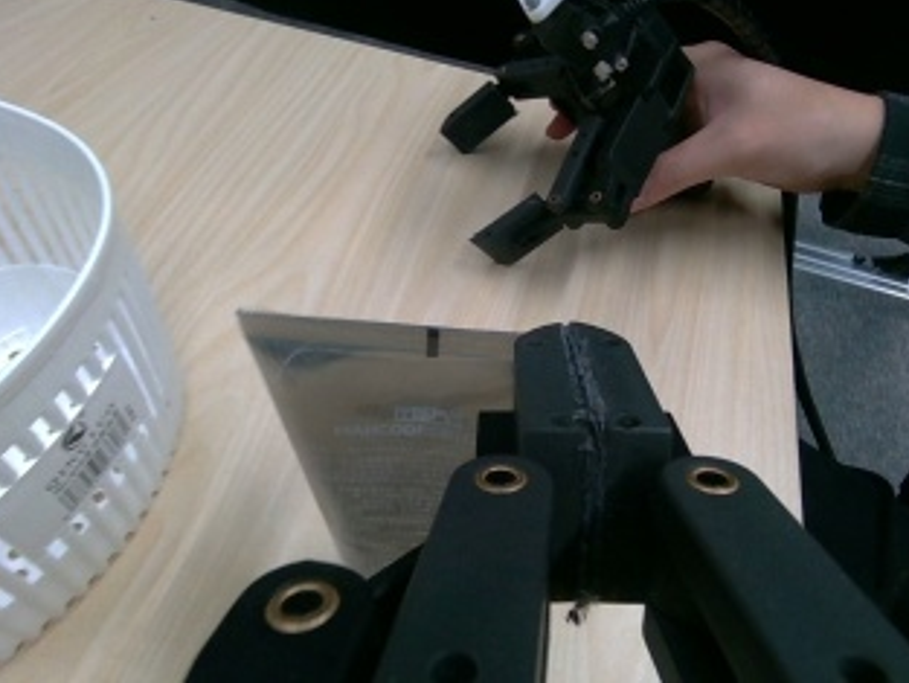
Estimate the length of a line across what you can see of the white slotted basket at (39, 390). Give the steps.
Actual size ≈ 15.4 cm
Edges: (39, 117), (39, 632)
Apparent size = 632 - 117 = 515 px
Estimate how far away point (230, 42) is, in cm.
41.8
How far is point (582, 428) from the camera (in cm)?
8.2
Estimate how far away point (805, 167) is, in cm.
29.9
